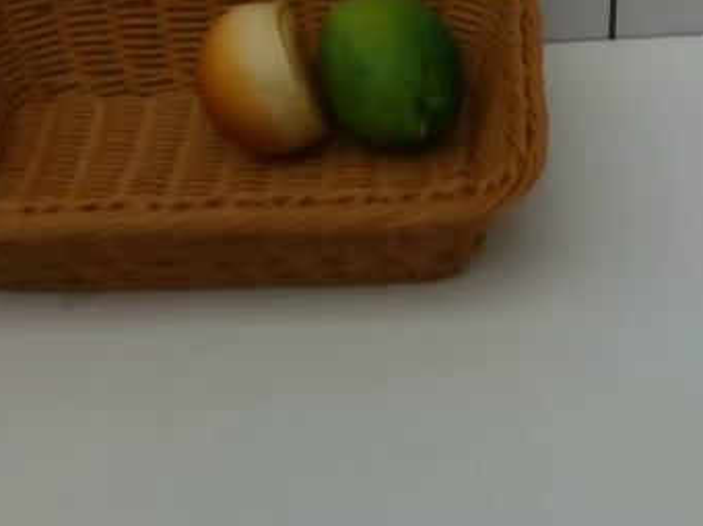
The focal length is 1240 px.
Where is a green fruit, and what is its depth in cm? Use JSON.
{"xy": [390, 56], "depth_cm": 52.2}
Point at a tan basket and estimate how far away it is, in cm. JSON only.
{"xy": [38, 145], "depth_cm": 58.5}
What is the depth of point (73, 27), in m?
0.587
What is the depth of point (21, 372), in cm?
49.6
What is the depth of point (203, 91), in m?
0.536
